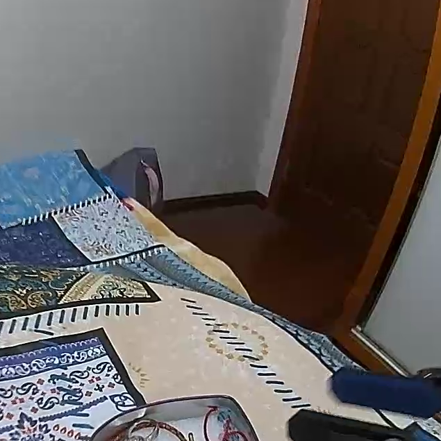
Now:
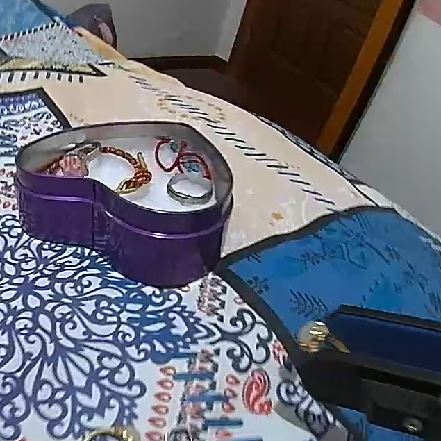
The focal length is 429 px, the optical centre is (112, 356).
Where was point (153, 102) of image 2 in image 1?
[203, 337]
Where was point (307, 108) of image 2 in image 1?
[344, 242]
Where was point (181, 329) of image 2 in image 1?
out of view
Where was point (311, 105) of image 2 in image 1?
[347, 238]
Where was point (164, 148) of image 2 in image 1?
[213, 418]
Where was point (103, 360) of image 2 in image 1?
out of view
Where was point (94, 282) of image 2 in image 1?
out of view
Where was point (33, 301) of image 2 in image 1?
out of view
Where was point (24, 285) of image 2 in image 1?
out of view
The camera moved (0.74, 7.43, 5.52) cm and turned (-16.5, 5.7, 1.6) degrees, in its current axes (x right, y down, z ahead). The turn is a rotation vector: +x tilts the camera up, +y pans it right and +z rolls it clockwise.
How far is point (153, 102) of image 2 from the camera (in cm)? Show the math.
Same point in image 1: (203, 337)
Lens distortion: too large to triangulate
Depth by eye ≈ 28.2 cm
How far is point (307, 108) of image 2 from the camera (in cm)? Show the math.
Same point in image 1: (344, 242)
Lens distortion: too large to triangulate
Depth by eye ≈ 151.7 cm
